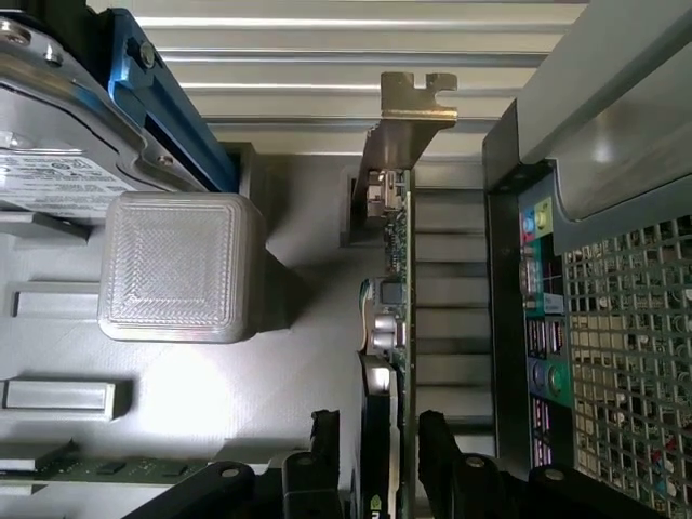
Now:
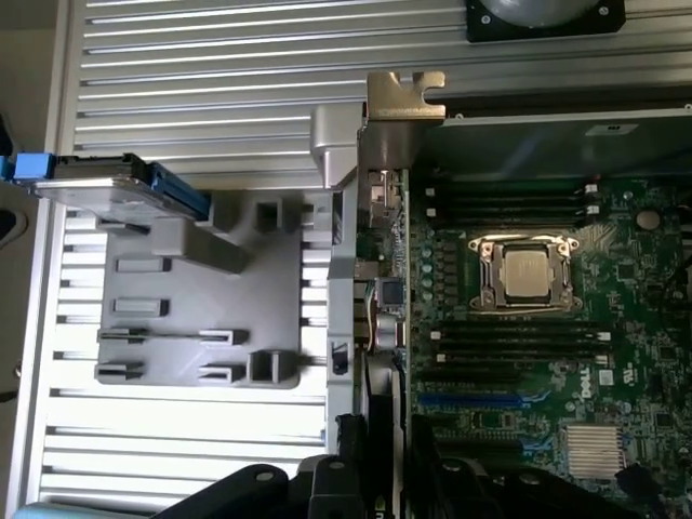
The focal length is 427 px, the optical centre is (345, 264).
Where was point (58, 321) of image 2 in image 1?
out of view
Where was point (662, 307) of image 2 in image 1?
out of view
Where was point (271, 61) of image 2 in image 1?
out of view
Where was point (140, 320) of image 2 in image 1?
[67, 423]
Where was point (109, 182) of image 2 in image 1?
out of view
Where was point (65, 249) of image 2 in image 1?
out of view
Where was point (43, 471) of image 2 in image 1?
out of view
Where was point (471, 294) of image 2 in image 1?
out of view
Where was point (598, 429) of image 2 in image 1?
out of view
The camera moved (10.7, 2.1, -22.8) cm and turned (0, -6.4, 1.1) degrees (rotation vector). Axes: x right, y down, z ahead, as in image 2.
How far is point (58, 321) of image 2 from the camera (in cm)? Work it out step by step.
Same point in image 1: out of view, so can't triangulate
Estimated depth ≈ 46.9 cm
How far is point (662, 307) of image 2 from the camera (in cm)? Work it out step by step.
Same point in image 1: out of view, so can't triangulate
Estimated depth ≈ 38.4 cm
